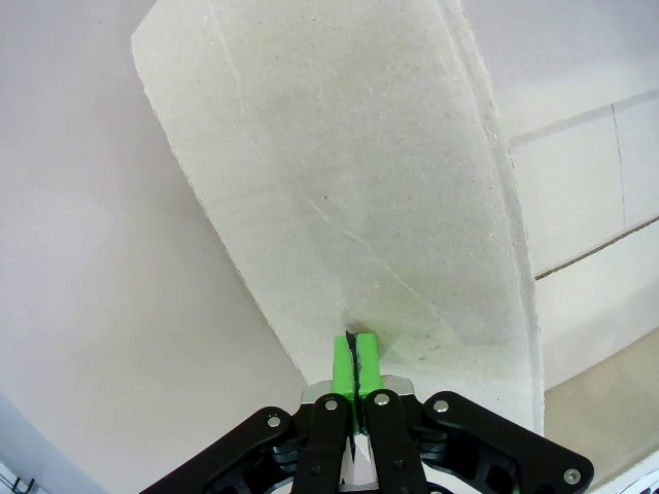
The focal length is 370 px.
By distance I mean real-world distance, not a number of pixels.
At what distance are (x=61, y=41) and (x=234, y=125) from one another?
5.91 inches

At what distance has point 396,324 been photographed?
0.448 feet

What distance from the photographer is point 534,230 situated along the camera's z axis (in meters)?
0.203

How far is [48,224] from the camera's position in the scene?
7.87 inches

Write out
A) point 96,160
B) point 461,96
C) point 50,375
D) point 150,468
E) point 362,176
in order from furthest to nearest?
point 150,468 → point 50,375 → point 96,160 → point 362,176 → point 461,96

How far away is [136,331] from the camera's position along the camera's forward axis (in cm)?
23.5

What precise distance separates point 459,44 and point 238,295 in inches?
7.25

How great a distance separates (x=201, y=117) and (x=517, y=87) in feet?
0.519

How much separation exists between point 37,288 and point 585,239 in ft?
1.286

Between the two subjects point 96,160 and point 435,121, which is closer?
point 435,121

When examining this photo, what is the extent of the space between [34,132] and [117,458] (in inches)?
12.94

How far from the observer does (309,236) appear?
13.1 centimetres

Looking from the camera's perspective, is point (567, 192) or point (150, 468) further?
point (150, 468)

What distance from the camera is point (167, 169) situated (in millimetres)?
188

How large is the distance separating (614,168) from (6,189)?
408 millimetres

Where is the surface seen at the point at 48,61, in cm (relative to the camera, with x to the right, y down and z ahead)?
(-16.6, -11.3, 15.6)

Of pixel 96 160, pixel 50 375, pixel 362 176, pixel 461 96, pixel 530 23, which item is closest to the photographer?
pixel 461 96

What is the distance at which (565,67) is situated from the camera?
6.32 inches

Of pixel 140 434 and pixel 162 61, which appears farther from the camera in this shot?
pixel 140 434

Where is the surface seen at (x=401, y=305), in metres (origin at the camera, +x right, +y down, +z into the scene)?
(0.026, 0.019, 0.131)

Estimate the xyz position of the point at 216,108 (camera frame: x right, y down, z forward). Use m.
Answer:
(-0.038, -0.049, 0.118)

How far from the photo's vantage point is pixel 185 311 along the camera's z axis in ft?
0.745

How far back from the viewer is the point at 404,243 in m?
0.118
